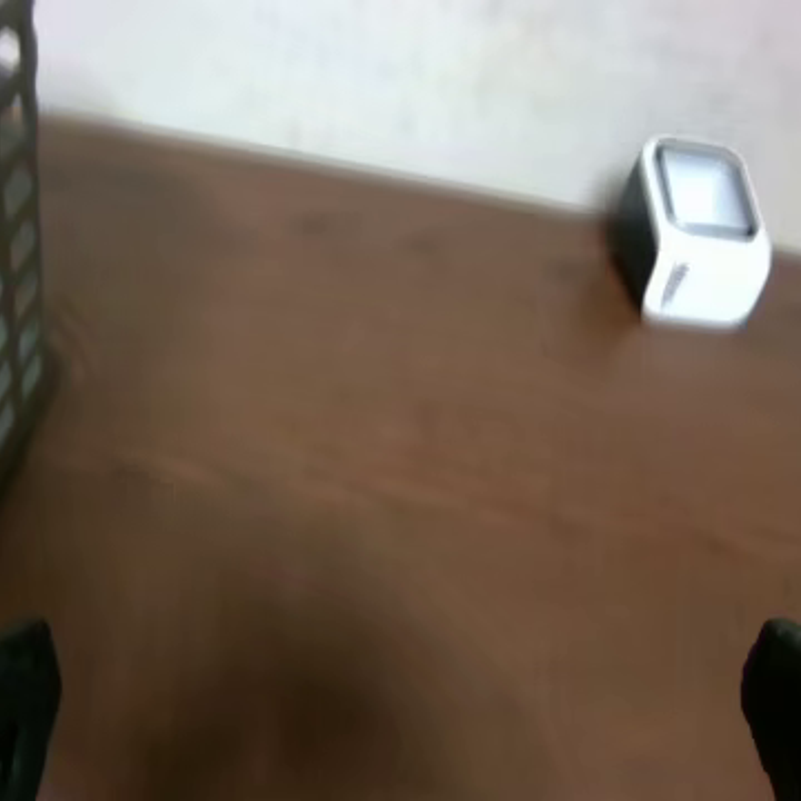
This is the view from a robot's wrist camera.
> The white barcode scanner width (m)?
Something like 0.119 m.
